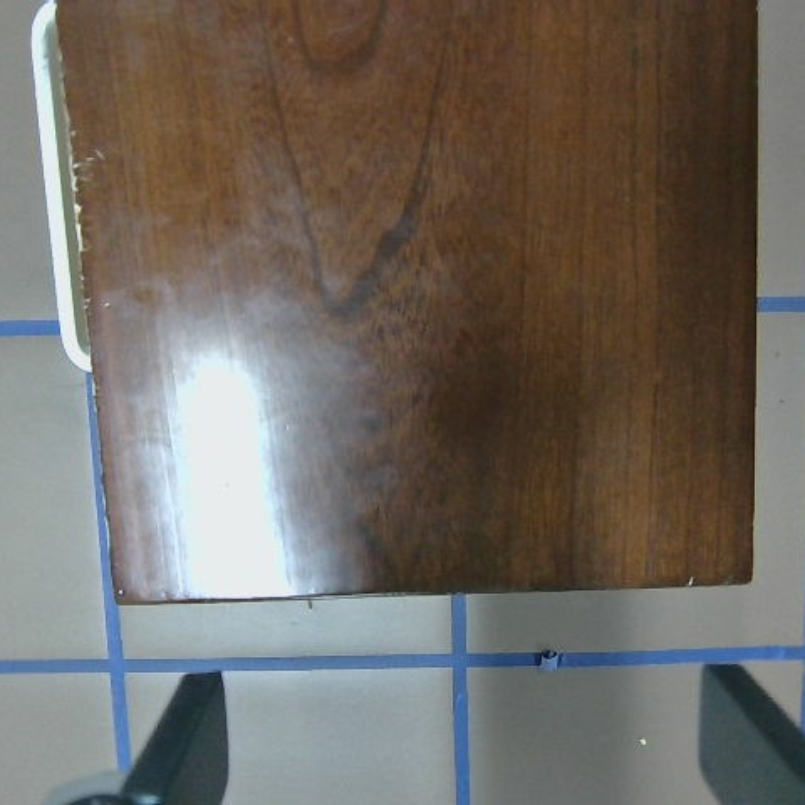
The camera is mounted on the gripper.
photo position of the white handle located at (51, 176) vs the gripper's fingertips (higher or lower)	higher
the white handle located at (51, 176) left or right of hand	left
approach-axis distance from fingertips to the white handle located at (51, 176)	21 cm
